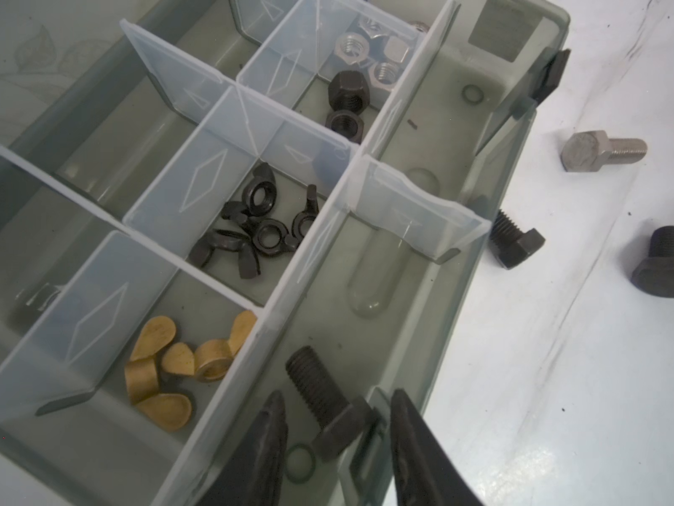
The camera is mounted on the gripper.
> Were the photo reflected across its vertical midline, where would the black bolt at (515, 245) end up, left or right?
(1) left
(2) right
1
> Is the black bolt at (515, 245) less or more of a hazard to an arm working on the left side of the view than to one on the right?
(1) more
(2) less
2
